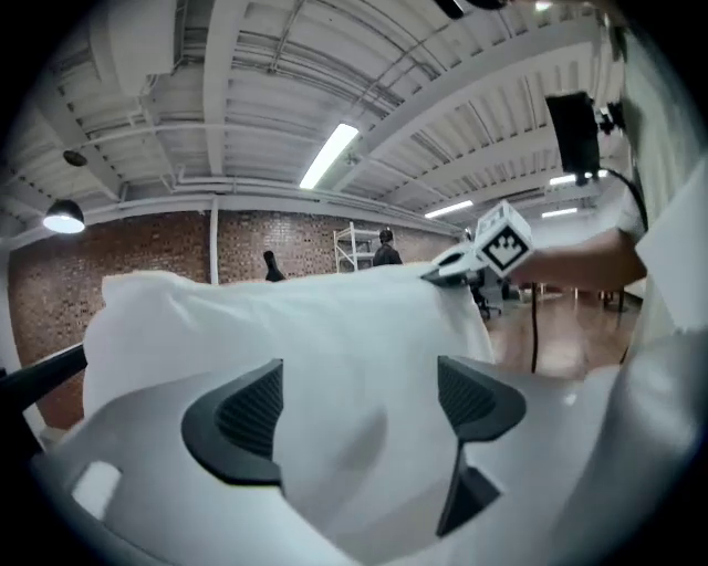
- Which one is more in the foreground, the spot at pixel (418, 224) or the spot at pixel (250, 243)?
- The spot at pixel (250, 243).
- Hey, which is nearer the camera, the spot at pixel (220, 216) or the spot at pixel (302, 216)?
- The spot at pixel (220, 216).
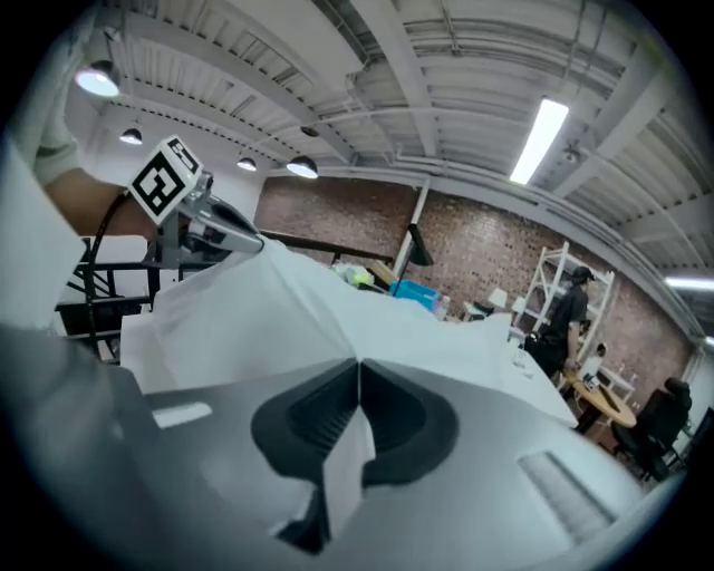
- Which one is more in the foreground, the spot at pixel (486, 268) or the spot at pixel (433, 137)?
- The spot at pixel (433, 137).
- Hey, which is nearer the camera, the spot at pixel (407, 220) or the spot at pixel (239, 180)?
- The spot at pixel (407, 220).
